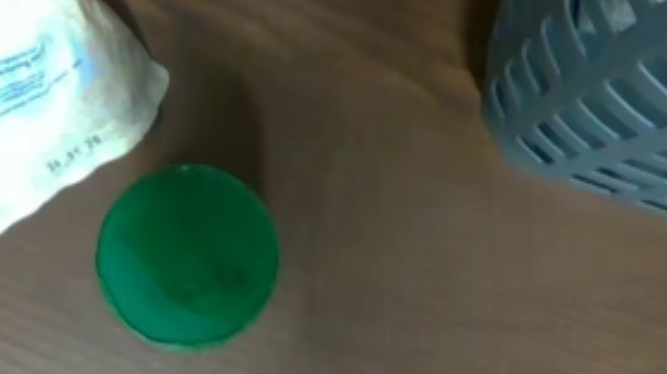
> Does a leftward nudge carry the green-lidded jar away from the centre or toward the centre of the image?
Away from the centre.
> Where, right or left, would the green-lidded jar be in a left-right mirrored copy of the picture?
Right.
